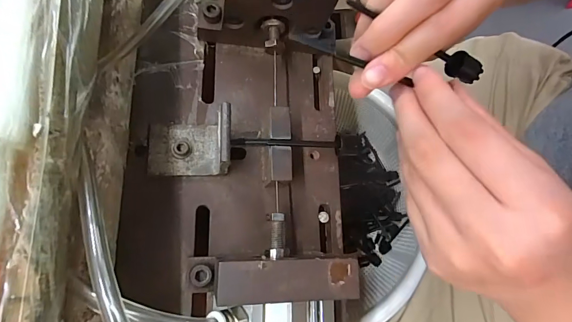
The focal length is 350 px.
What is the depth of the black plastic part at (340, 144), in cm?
23.2
